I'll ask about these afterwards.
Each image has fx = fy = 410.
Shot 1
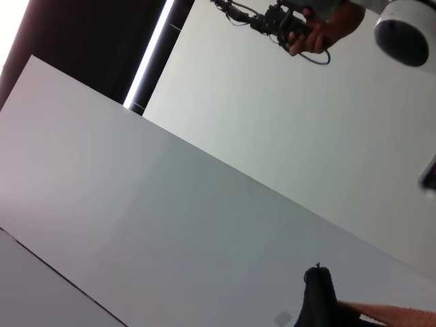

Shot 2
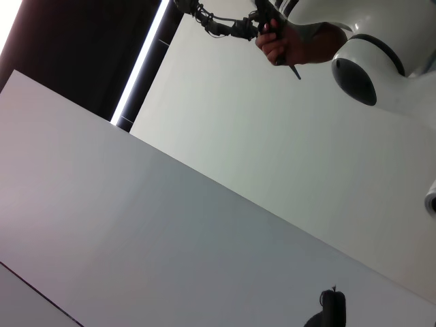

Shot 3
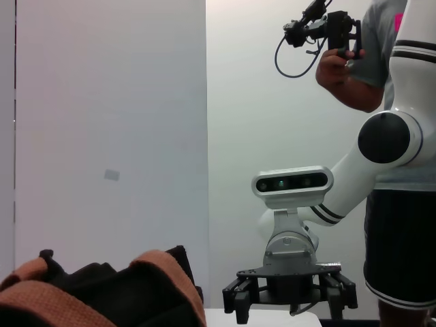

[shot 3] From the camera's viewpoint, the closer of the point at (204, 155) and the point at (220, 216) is the point at (204, 155).
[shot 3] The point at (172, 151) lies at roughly 0.770 metres from the camera.
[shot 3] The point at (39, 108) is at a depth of 0.773 metres.
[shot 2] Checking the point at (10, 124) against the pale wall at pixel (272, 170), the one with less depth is the point at (10, 124).
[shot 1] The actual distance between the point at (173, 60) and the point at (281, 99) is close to 0.637 metres.
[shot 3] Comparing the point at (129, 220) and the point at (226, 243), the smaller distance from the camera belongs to the point at (129, 220).
